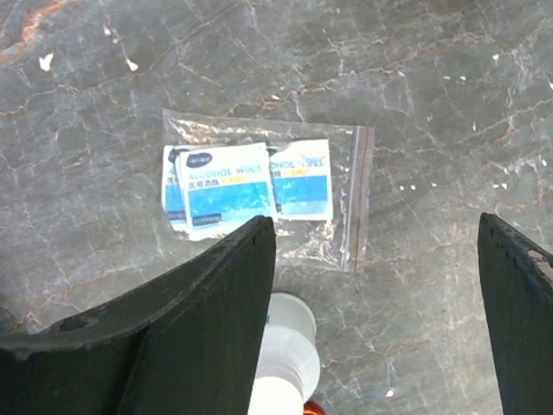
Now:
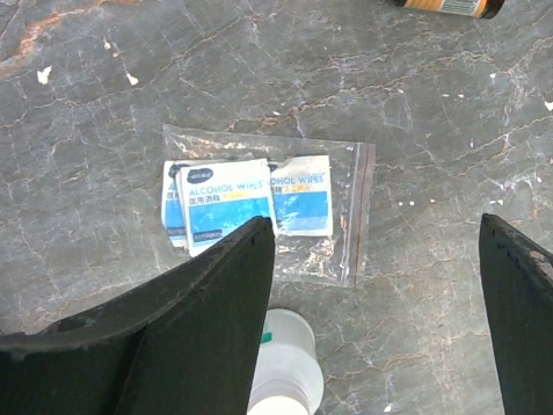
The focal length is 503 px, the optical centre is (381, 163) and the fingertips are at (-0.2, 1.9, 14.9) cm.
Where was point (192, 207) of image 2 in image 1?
[192, 191]
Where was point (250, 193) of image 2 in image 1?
[249, 177]
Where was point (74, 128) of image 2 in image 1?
[76, 114]
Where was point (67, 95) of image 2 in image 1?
[69, 82]
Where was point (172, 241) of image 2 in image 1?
[172, 225]
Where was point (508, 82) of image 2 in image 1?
[511, 64]
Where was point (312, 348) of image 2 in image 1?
[312, 332]
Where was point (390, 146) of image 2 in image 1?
[390, 130]
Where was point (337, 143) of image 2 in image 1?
[337, 126]
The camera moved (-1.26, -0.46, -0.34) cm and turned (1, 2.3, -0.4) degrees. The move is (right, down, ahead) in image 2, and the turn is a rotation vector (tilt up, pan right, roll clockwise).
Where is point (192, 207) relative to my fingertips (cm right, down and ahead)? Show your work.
Match in image 1: (192, 191)
Lens distortion: small
Without the rotation = (192, 191) rotated by (-1, -2.3, 0.4) degrees = (168, 199)
Disparity in x = 168 - 192 = -24 px
Pixels from centre = 168 - 381 = -213 px
Depth = (focal length · move right - pixels from centre · move ahead) / disparity = (503 · (-1.26) - (-213) · (-0.34)) / (-24) = (-633.78 - 72.42) / (-24) = -706.2 / (-24) = 29.4 cm
Right of the camera = (x - centre x) · depth / focal length = (192 - 381) · 29.4 / 503 = -11.0 cm
Down from the camera = (y - centre y) · depth / focal length = (207 - 163) · 29.4 / 503 = 2.6 cm
Offset = (right, down, depth) - fingertips = (-11.0, 2.6, 29.4) - (-0.2, 1.9, 14.9) = (-10.8, 0.7, 14.5) cm
Between the fingers? no
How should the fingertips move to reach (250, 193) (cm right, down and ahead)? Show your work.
Match in image 1: (249, 177)
Lens distortion: small
Without the rotation = (249, 177) rotated by (-1, -2.3, 0.4) degrees = (227, 185)
Disparity in x = 227 - 250 = -23 px
Pixels from centre = 227 - 381 = -154 px
Depth = (focal length · move right - pixels from centre · move ahead) / disparity = (503 · (-1.26) - (-154) · (-0.34)) / (-23) = (-633.78 - 52.36) / (-23) = -686.14 / (-23) = 29.8 cm
Right of the camera = (x - centre x) · depth / focal length = (250 - 381) · 29.8 / 503 = -7.8 cm
Down from the camera = (y - centre y) · depth / focal length = (193 - 163) · 29.8 / 503 = 1.8 cm
Offset = (right, down, depth) - fingertips = (-7.8, 1.8, 29.8) - (-0.2, 1.9, 14.9) = (-7.6, -0.1, 14.9) cm
Between the fingers? no
